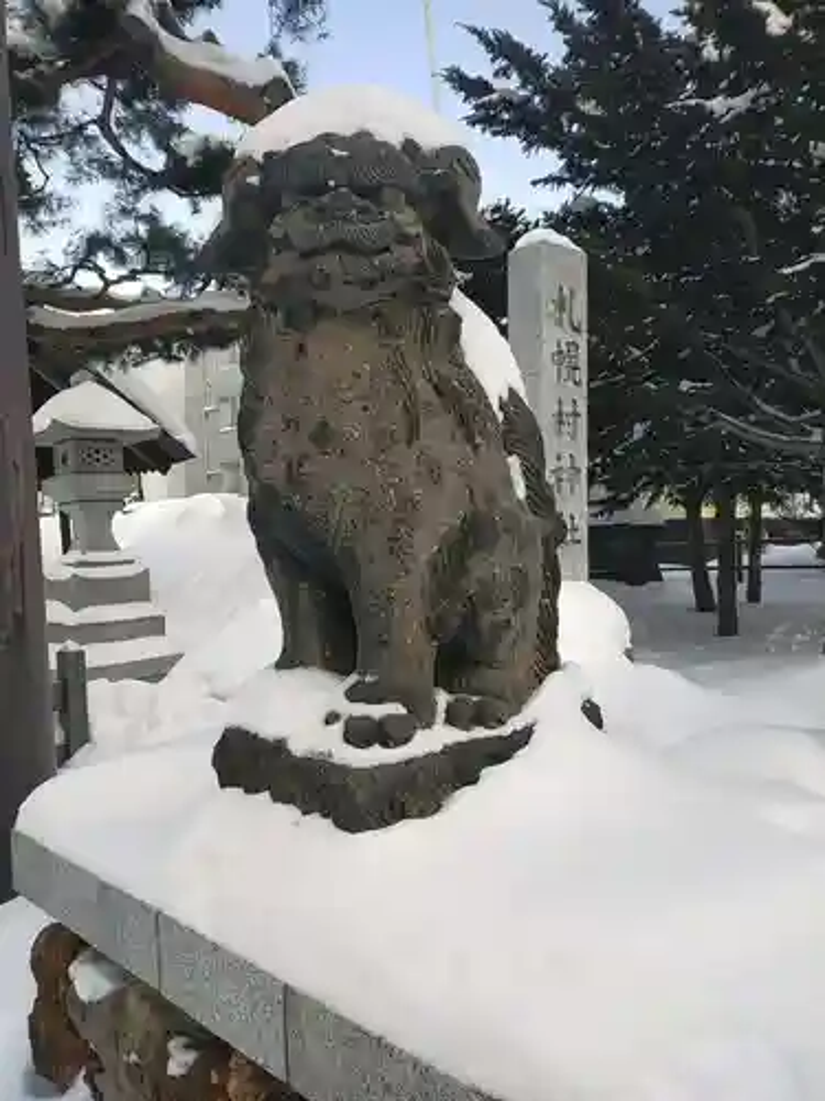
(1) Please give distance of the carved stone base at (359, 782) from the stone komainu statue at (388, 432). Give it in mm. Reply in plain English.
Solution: Measured in 3D, the distance from the carved stone base at (359, 782) to the stone komainu statue at (388, 432) is 552 millimetres.
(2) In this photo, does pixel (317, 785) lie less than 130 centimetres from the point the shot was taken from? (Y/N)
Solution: N
